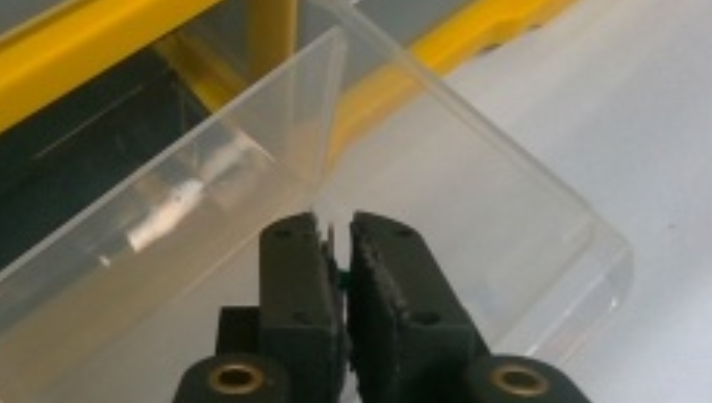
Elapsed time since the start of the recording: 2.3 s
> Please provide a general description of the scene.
Two dark gripper fingers extend upward from the bottom of the view, in front of a clear, open container. Yellow bars and a dark area appear toward the upper left, while a plain pale surface extends across the right side.
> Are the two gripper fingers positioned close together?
Yes, they are nearly touching.
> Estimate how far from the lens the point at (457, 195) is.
Roughly 25.5 centimetres.
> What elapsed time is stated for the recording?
2.3 s
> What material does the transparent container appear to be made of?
Clear plastic.
